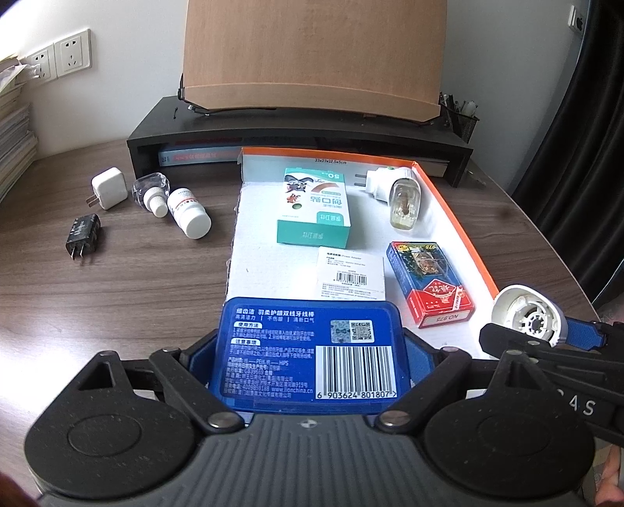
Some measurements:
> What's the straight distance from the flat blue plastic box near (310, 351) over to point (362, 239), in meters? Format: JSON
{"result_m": 0.203}
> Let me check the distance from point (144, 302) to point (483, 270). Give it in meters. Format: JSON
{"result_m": 0.304}
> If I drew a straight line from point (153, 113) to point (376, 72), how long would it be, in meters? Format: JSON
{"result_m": 0.332}
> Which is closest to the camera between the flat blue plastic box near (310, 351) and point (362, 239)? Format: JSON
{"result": "flat blue plastic box near (310, 351)"}
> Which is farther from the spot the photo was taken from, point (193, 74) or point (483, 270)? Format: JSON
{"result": "point (193, 74)"}
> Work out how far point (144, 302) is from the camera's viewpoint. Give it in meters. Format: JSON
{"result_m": 0.224}
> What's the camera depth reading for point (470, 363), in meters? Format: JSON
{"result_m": 0.087}
